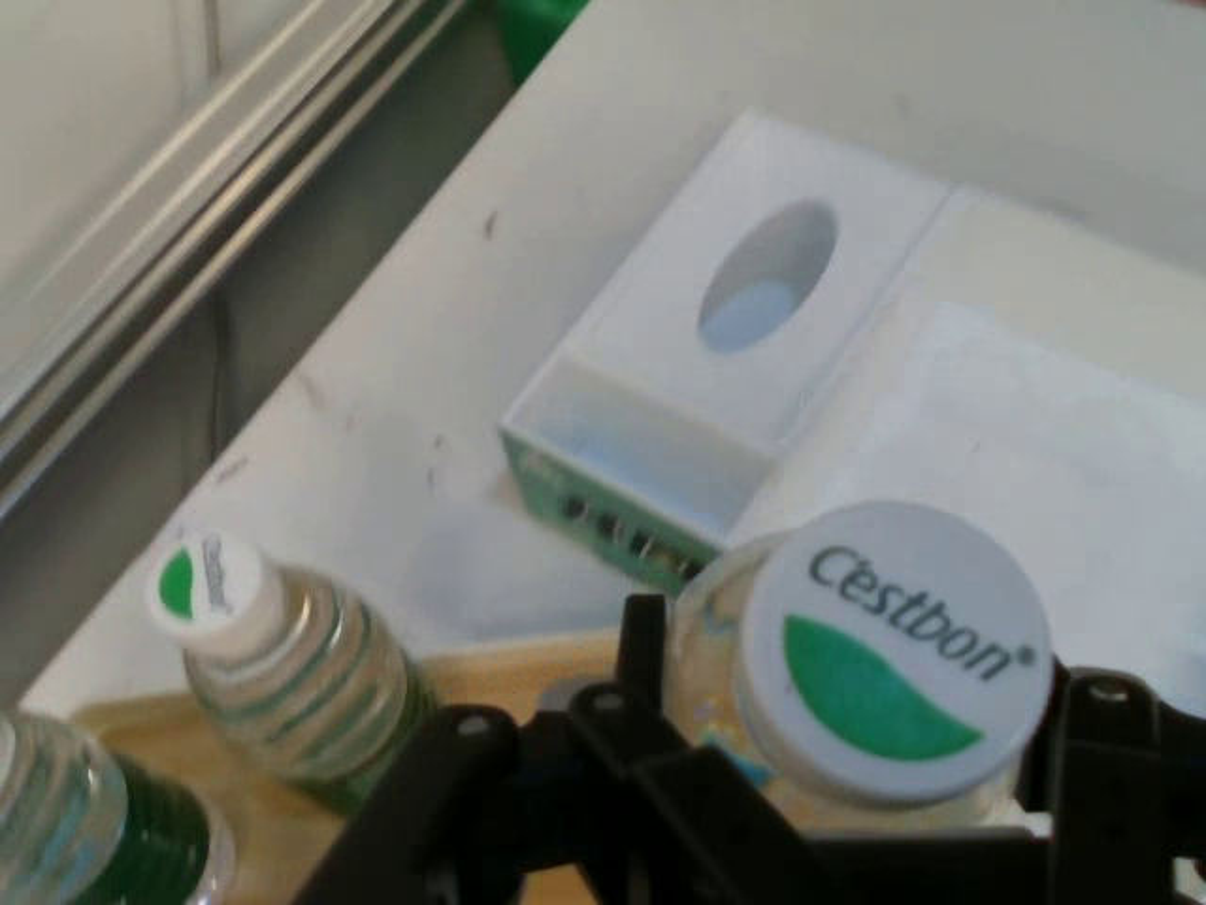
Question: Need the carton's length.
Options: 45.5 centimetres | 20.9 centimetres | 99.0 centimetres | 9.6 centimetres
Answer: 20.9 centimetres

